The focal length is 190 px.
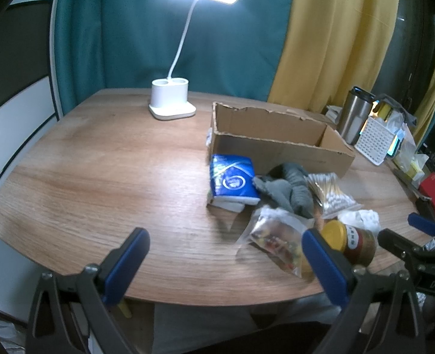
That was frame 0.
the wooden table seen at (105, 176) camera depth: 235 mm
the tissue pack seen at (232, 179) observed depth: 210 mm
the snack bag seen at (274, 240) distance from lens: 168 mm
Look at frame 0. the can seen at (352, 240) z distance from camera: 150 mm
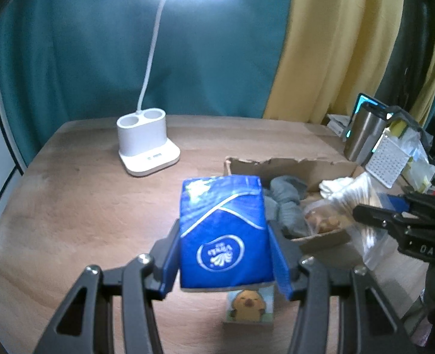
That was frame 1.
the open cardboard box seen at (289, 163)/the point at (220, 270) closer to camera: The point at (220, 270)
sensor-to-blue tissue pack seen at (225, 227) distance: 102 mm
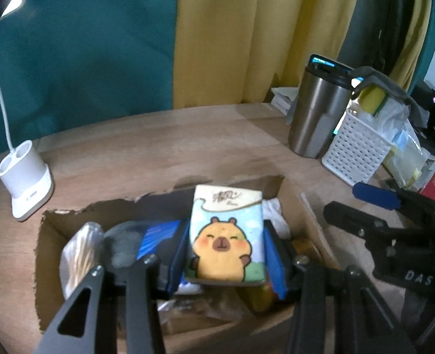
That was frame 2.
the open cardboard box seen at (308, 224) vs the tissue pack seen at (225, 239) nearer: The tissue pack
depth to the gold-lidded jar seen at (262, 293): 114 mm
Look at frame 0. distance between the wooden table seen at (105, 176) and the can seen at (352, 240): 328 mm
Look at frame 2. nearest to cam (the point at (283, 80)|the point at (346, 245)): The point at (346, 245)
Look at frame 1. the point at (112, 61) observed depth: 318 mm
